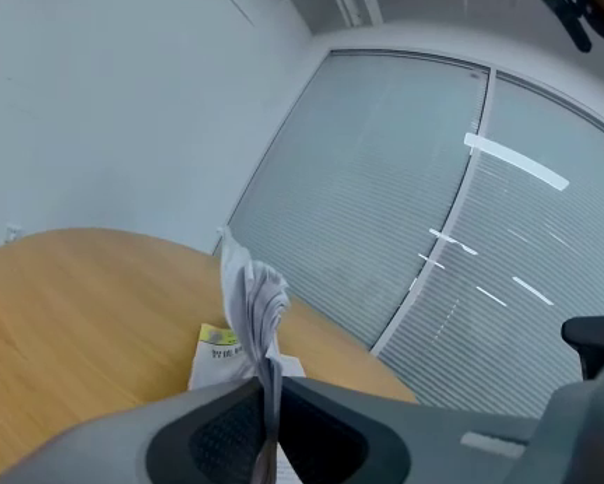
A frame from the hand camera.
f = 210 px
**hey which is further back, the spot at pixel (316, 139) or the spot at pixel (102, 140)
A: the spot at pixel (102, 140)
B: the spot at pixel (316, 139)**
B

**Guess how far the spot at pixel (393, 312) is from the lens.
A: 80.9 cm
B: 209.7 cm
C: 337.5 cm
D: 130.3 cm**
A

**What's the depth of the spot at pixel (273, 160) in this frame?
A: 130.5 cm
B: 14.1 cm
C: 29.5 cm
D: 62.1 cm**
A

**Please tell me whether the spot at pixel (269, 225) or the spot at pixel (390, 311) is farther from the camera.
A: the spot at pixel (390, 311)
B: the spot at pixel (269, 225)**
B

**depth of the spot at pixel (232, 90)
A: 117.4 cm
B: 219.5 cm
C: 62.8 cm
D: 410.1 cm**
A

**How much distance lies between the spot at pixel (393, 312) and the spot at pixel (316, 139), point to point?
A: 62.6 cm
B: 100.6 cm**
B

